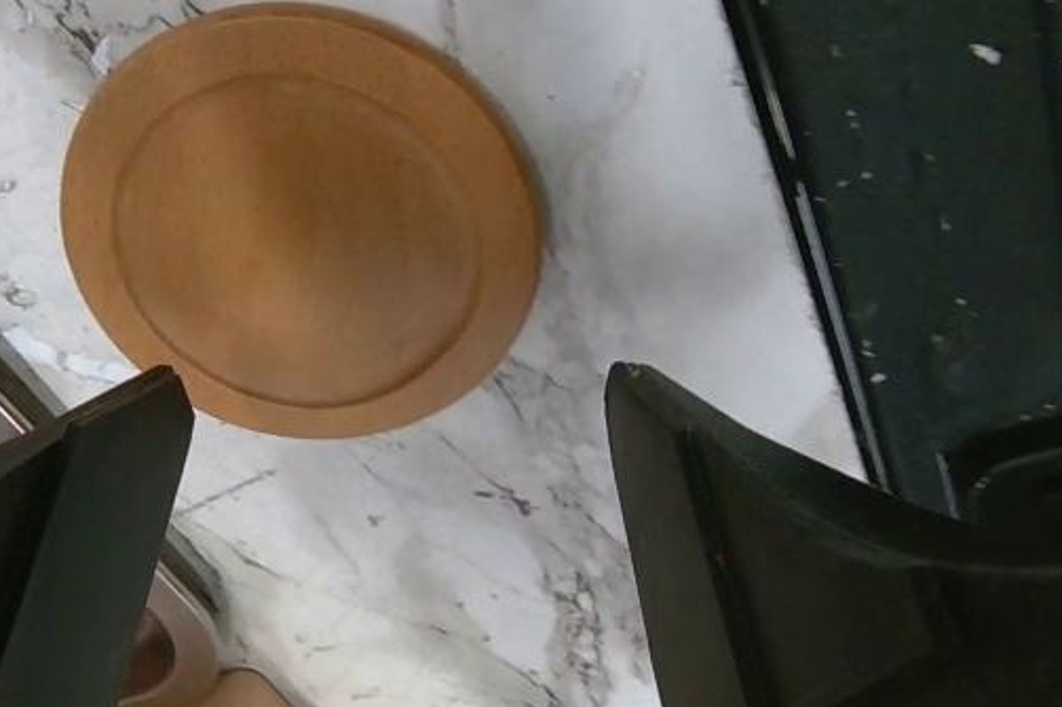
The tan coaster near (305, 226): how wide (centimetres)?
Maybe 8.9 cm.

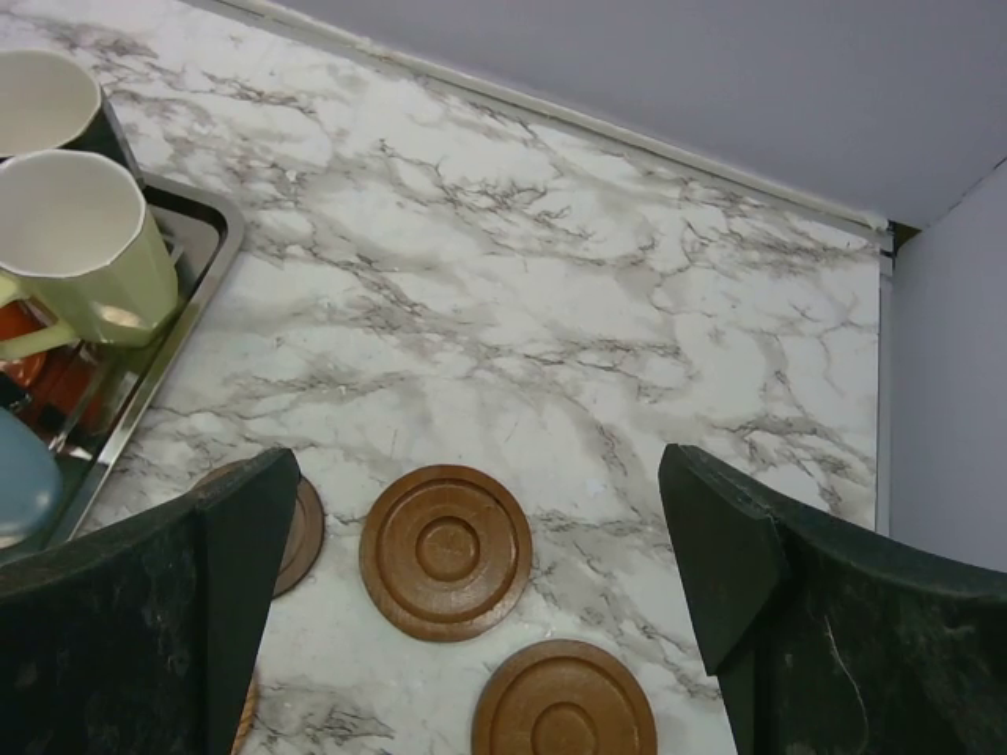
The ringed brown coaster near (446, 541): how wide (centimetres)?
Maybe 10.7 cm.

